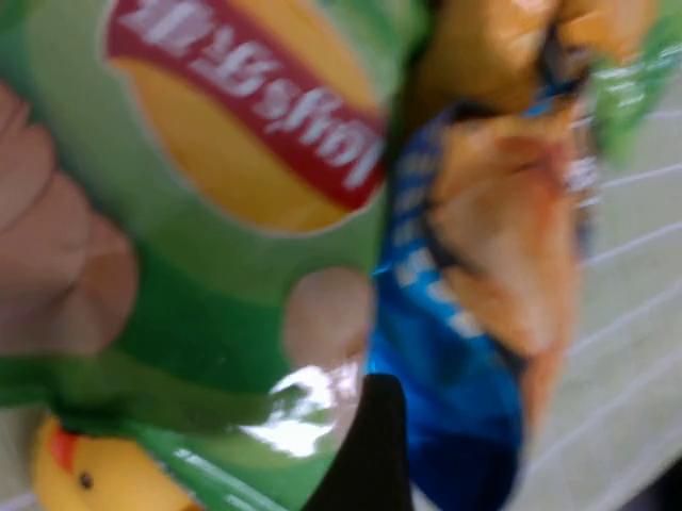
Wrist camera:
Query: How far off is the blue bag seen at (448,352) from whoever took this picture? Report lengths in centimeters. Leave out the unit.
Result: 17.3
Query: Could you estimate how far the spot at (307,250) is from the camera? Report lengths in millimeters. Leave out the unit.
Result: 137
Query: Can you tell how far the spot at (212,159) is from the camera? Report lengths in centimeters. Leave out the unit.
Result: 12.5
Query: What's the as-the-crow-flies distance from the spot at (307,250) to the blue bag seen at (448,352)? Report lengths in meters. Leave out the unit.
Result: 0.058
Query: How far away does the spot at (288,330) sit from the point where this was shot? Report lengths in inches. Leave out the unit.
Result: 5.2
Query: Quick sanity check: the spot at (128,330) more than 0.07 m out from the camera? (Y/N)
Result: Y
